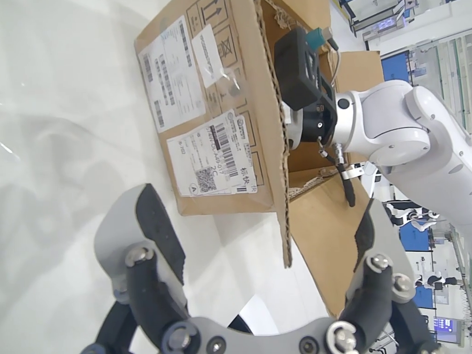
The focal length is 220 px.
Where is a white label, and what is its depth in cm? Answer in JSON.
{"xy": [211, 158], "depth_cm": 23.7}
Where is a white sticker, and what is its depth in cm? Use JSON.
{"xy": [176, 99], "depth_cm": 24.5}
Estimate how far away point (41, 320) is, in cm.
17.9
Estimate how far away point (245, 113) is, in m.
0.194
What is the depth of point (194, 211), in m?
0.284
